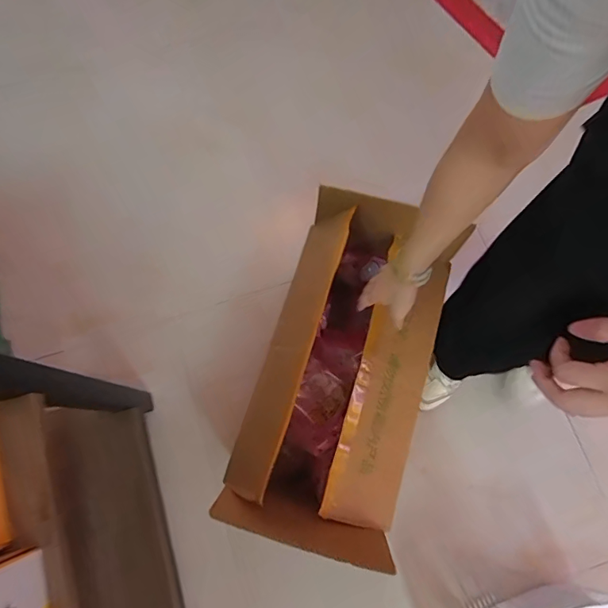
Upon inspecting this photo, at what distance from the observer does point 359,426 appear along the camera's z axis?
2.346 ft

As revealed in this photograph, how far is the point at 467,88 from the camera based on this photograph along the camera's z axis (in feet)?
4.917

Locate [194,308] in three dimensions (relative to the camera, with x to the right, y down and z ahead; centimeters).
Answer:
(-25.3, 1.0, 102.2)

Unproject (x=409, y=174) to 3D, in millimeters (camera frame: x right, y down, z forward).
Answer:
(378, -466, 1586)

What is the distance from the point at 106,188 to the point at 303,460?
29.86 inches

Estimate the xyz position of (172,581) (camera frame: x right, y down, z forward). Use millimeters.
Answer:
(-255, 539, 858)

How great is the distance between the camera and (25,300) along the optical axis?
3.375ft

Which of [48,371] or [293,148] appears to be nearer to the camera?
[48,371]

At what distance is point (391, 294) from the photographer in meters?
0.618

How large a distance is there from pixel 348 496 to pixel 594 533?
1.963 feet

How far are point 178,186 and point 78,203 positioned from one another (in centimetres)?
24.3

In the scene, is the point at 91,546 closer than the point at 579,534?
Yes

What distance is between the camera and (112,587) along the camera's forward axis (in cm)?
79.2

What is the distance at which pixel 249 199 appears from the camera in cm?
144.5

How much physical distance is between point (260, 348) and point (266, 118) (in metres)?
0.784

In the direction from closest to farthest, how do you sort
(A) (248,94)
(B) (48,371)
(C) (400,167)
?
(B) (48,371) < (A) (248,94) < (C) (400,167)

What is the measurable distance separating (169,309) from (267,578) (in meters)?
0.602

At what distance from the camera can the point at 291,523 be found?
2.010 ft

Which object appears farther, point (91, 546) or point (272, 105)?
point (272, 105)

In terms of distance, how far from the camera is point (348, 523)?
2.208 ft

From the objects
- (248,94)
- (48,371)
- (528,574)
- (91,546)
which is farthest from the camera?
(248,94)

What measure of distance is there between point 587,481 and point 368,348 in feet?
1.952

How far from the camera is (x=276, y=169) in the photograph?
58.79 inches
